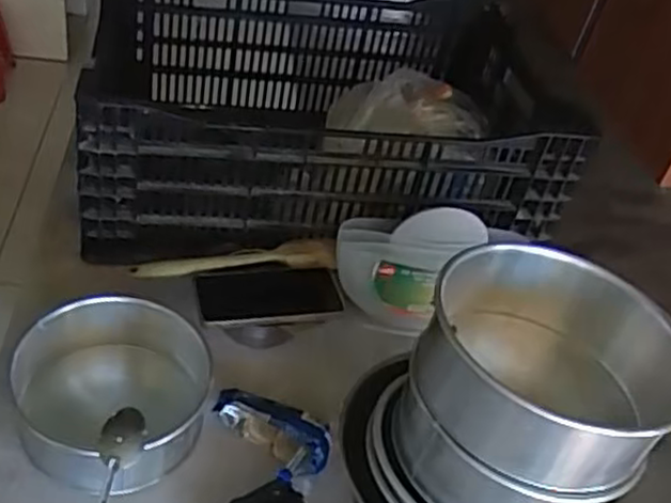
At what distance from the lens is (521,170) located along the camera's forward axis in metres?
0.91

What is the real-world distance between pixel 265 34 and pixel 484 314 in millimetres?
657

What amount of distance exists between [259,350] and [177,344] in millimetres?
88

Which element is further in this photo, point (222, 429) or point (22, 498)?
point (222, 429)

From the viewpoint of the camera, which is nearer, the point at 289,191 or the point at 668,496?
the point at 289,191

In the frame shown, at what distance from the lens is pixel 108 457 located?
2.085 feet

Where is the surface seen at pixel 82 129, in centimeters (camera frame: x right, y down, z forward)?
(-27.3, -13.2, 78.6)

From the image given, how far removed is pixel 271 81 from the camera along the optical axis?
120.7 centimetres

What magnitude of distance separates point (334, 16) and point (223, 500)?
76.0 centimetres

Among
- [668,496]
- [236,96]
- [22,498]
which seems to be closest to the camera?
[22,498]

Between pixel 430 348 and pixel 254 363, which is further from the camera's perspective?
pixel 254 363

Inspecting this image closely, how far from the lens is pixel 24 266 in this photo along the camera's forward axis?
1775 millimetres

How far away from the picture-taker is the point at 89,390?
80.1cm

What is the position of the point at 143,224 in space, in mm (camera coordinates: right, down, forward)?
(-228, -32, 873)

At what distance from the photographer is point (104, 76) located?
47.11 inches

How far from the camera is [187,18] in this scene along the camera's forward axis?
1.11 meters

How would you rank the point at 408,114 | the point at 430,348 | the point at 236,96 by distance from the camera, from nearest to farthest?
the point at 430,348, the point at 408,114, the point at 236,96

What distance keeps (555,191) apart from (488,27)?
351mm

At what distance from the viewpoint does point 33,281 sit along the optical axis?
1764 mm

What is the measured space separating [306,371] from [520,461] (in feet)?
0.98

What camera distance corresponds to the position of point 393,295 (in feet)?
2.87

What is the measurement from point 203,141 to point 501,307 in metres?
0.36

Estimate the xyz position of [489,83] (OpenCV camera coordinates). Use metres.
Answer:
(0.236, -0.259, 1.182)
